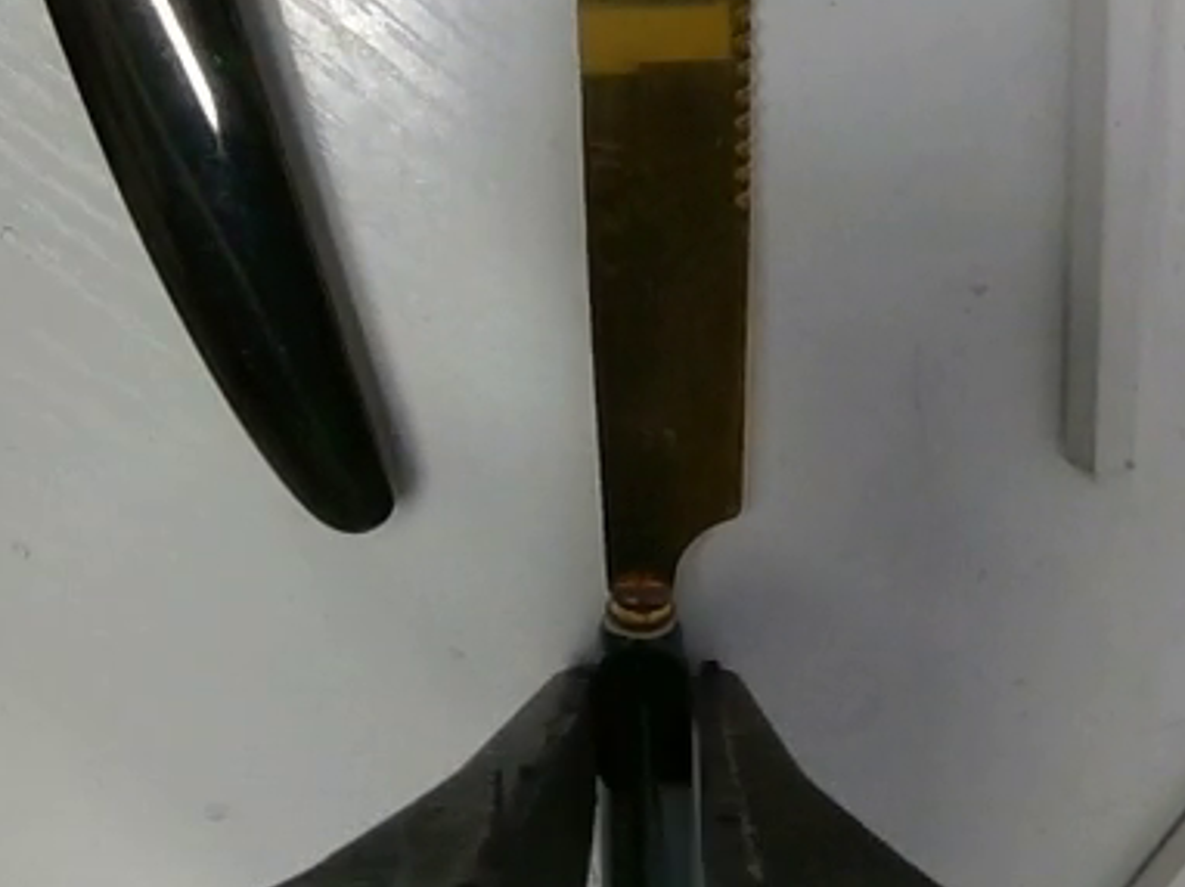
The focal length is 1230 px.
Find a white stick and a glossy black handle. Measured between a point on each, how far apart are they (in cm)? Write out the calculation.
White stick: pixel (1115, 119), depth: about 11.4 cm
Glossy black handle: pixel (196, 150), depth: about 11.0 cm
Difference in the image plane: about 8.5 cm
Depth difference = 11.4 - 11.0 = 0.4 cm
Distance = sqrt(difference in the image plane^2 + depth difference^2) = sqrt(8.5^2 + 0.4^2) = 8.5 cm
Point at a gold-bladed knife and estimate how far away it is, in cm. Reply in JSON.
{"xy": [671, 181], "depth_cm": 11.7}
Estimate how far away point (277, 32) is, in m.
0.11
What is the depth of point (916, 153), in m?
0.12
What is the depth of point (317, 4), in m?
0.11
